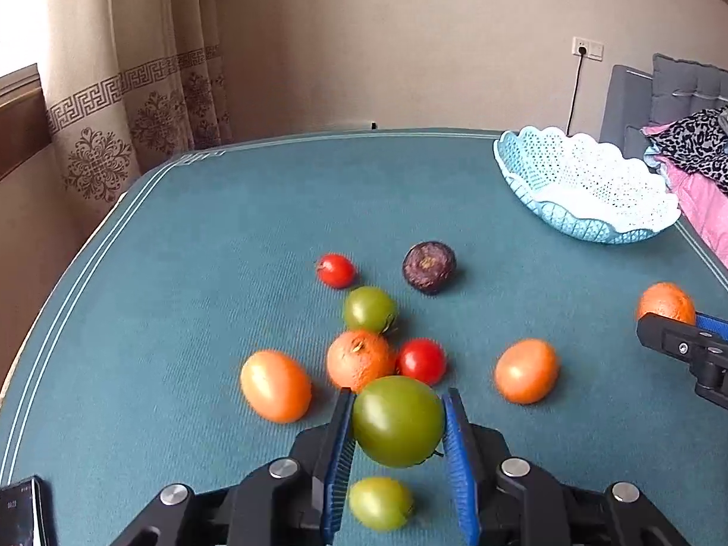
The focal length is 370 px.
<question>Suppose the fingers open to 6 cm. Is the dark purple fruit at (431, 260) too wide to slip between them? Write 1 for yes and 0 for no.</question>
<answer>0</answer>
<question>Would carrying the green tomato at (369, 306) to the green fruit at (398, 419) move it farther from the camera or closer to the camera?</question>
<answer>closer</answer>
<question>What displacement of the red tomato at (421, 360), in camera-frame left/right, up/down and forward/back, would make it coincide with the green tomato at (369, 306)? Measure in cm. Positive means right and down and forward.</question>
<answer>[-3.2, -3.1, 2.0]</answer>
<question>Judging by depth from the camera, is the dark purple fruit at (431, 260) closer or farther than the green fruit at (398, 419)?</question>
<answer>farther</answer>
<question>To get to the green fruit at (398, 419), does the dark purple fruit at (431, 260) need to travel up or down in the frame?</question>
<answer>down</answer>
